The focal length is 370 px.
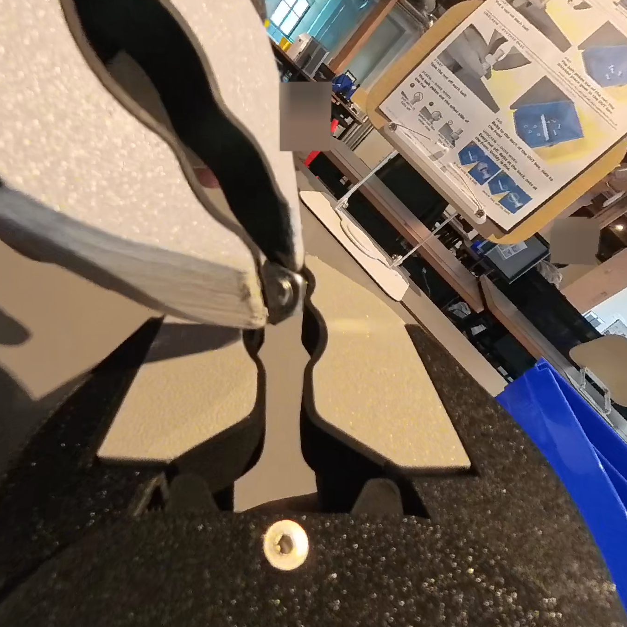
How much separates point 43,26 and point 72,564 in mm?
70

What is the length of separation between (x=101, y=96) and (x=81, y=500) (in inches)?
2.39

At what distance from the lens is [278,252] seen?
0.09m

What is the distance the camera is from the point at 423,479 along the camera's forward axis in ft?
0.21

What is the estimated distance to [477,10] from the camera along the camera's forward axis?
550 mm

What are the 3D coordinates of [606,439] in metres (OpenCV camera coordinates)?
(0.299, 0.126, 0.430)

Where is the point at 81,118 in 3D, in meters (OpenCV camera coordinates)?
(-0.033, -0.028, 0.048)

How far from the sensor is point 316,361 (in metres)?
0.08

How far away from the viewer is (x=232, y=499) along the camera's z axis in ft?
0.57

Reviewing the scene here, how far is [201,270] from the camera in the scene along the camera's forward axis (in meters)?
0.07

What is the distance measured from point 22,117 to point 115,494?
0.181 ft

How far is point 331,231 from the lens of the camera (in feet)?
1.79

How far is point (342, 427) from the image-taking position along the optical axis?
7.0 centimetres

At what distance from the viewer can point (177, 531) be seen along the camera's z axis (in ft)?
0.17

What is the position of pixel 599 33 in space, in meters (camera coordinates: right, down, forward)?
(0.414, -0.417, 0.554)
